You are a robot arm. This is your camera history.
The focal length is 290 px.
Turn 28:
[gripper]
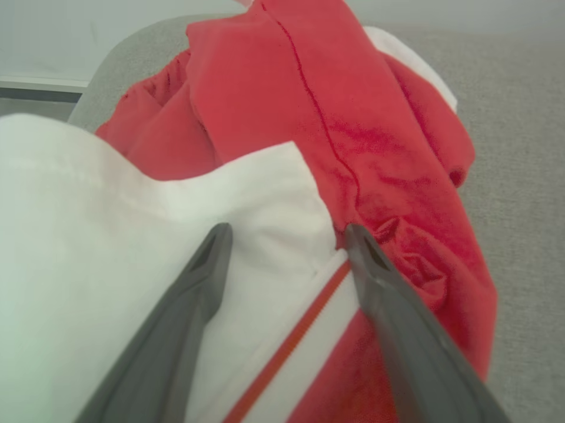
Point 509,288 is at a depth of 13.0cm.
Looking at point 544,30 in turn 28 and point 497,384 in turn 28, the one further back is point 544,30 in turn 28.
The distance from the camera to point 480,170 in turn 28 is 15.4cm.
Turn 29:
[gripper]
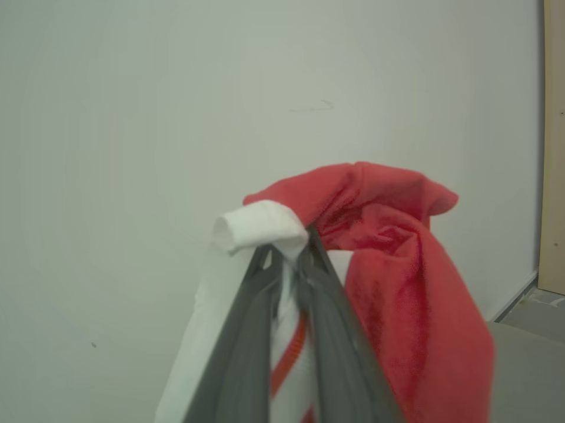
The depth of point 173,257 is 38.8cm.
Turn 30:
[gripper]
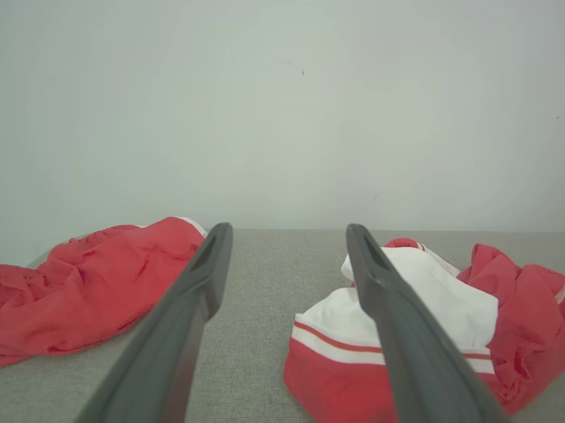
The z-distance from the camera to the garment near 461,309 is 21.8cm.
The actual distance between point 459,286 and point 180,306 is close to 23.6cm.
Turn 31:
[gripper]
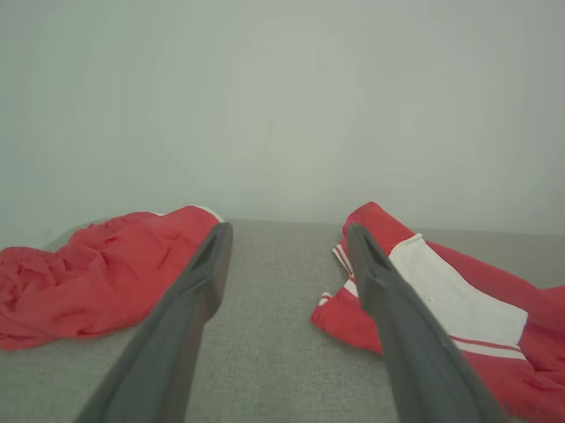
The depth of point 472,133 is 61.2cm.
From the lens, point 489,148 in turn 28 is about 16.0cm away.
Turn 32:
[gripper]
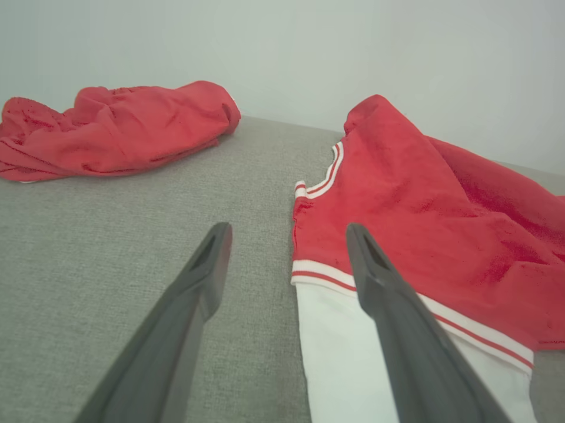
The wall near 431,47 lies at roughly 55.5cm from the camera.
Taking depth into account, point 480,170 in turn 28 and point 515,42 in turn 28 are 12.5cm apart.
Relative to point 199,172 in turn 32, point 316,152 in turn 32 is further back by 7.7cm.
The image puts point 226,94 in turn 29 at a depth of 38.5cm.
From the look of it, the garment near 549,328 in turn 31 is 25.8cm from the camera.
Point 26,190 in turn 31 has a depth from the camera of 60.4cm.
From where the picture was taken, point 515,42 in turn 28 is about 20.2cm away.
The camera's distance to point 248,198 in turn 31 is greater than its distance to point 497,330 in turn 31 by 39.3cm.
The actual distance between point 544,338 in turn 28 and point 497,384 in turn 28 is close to 3.1cm.
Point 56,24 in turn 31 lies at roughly 49.7cm from the camera.
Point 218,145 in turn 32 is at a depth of 33.2cm.
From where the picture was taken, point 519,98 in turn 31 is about 58.8cm away.
